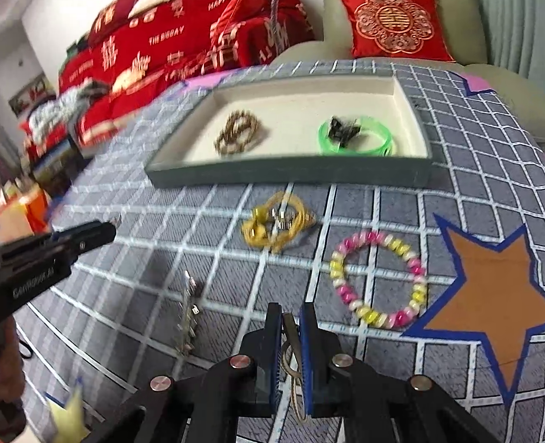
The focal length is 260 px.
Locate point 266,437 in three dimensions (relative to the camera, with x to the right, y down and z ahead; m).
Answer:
(-0.006, 0.126, 0.112)

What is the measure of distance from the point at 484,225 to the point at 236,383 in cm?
21.8

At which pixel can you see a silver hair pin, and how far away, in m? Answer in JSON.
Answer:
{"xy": [188, 317], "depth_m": 0.172}

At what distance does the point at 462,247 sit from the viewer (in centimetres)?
15.8

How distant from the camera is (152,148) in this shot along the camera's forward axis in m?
0.368

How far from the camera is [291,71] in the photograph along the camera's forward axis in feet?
1.483

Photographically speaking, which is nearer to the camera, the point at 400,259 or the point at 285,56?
the point at 400,259

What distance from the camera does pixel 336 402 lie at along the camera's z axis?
0.062 m

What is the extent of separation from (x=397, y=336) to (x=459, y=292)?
0.057 metres

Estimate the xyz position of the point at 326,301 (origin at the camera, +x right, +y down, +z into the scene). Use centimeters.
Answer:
(3.5, 5.2, 16.1)

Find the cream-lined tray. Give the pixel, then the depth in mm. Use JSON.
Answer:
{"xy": [287, 172], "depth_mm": 226}

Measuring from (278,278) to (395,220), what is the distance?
10.1 centimetres

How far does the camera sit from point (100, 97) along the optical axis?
1423mm

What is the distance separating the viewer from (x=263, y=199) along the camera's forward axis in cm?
23.2

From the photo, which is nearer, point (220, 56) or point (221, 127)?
point (221, 127)

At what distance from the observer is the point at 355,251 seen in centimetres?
17.9

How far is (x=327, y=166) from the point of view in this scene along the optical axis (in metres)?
0.210

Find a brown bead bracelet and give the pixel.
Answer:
[238, 132]

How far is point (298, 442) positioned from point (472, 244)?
188 mm

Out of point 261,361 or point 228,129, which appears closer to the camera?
point 261,361

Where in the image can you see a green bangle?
[356,136]
